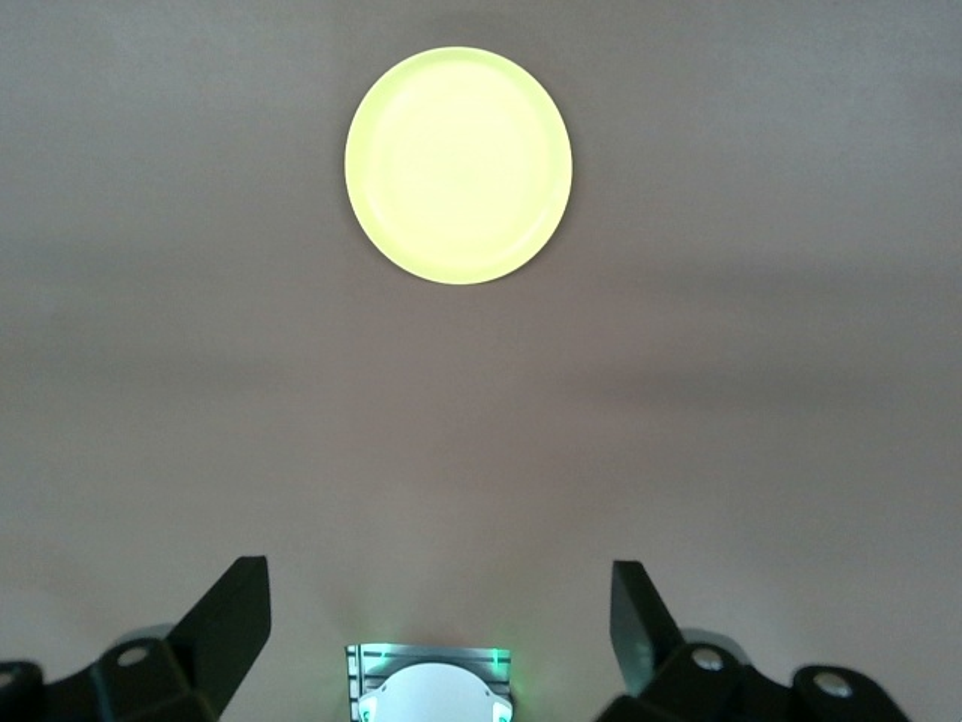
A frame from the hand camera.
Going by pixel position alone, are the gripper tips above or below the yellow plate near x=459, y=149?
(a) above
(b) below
(b)
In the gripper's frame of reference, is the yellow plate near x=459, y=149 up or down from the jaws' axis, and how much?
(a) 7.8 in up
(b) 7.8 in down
(a)
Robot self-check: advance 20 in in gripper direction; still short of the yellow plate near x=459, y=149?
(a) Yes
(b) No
(b)
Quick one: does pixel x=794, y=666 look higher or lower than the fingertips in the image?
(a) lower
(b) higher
(a)
